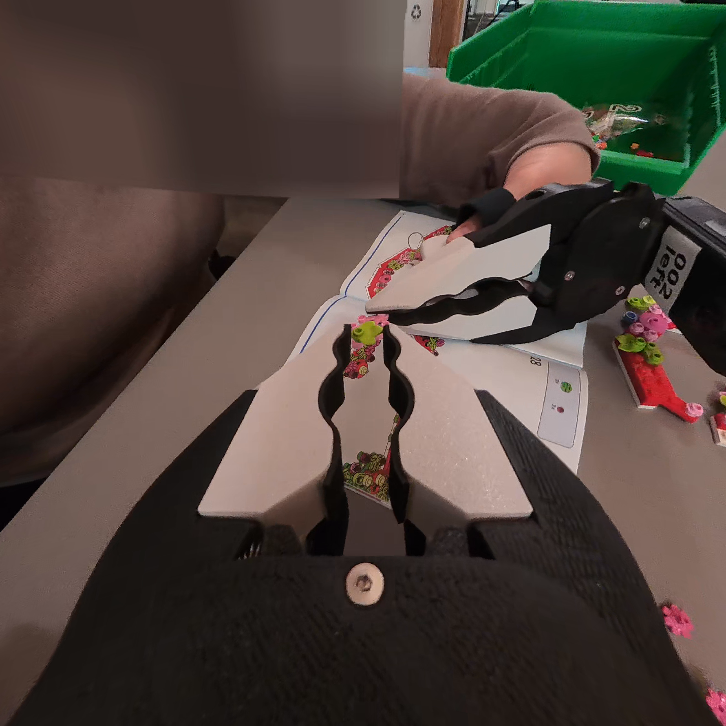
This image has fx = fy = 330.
Estimate the distance from the camera to the grey table at pixel (252, 270). 273 millimetres
How far apart, point to point, are pixel (285, 239) and pixel (707, 245)? 278 millimetres
What is the range offset of pixel (684, 434) behind pixel (477, 538)? 114 millimetres
